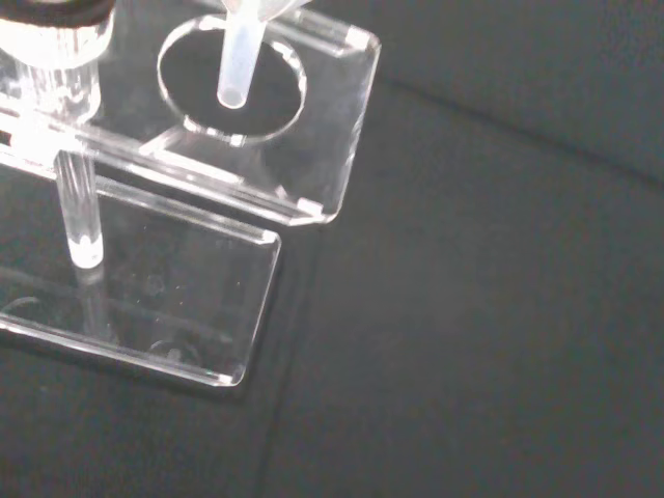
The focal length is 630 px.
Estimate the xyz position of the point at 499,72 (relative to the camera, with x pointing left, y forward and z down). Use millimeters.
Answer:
(-132, 511, -143)

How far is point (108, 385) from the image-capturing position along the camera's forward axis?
0.330 metres

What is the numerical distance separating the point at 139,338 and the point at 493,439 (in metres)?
0.213

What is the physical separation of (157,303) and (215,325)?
0.034m

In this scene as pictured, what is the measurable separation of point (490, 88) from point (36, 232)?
343 mm

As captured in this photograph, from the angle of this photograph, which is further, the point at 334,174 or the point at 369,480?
the point at 369,480

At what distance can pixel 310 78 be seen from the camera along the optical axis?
0.210m

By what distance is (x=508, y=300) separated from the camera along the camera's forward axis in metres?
0.424

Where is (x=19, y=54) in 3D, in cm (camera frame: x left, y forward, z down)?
(9.0, 18.2, -5.6)

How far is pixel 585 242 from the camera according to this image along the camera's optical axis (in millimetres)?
465

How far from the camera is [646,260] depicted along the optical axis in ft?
1.559

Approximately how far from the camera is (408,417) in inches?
14.57

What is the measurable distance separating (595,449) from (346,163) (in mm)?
295

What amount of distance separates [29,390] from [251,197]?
0.200 m

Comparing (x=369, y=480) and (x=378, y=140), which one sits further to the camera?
(x=378, y=140)

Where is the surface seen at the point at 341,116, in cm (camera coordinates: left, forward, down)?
(-0.2, 20.8, -4.4)

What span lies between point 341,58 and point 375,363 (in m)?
0.210

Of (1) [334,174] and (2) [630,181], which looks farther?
(2) [630,181]

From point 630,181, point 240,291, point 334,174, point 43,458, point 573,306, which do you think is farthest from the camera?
point 630,181

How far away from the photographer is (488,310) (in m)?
0.416

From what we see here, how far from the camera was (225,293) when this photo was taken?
14.41 inches

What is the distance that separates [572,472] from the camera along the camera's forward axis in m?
0.387

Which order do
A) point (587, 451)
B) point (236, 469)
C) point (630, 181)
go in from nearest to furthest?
point (236, 469) → point (587, 451) → point (630, 181)
